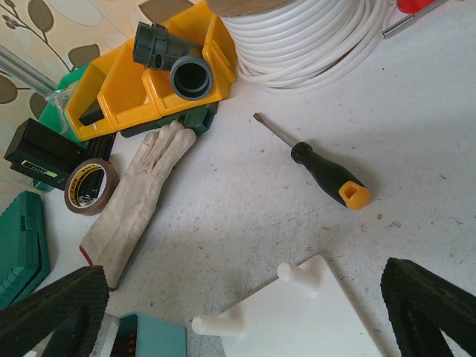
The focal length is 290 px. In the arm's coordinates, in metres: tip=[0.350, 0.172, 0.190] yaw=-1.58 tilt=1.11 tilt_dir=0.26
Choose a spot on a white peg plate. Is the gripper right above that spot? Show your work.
White peg plate: at (297, 323)
Where the gripper would land: (353, 327)
Gap right in the picture ≈ -0.046 m
Gap up in the picture ≈ 0.005 m
Picture right, in the arm's axes = (cos(yaw), sin(yaw)) = (cos(-1.58), sin(-1.58)) = (-0.009, -1.000)
Picture up, in the arm's axes = (-sin(yaw), cos(yaw)) = (1.000, -0.009)
Move = gap right × picture right + gap up × picture up = -0.046 × (-0.009, -1.000) + 0.005 × (1.000, -0.009) = (0.005, 0.046) m
Target = tip + move = (0.350, 0.172) + (0.005, 0.046) = (0.355, 0.218) m
Distance to move = √(0.005² + 0.046²) = 0.046 m
Lined up (within 0.02 m)? 0.046 ≥ 0.02, so no
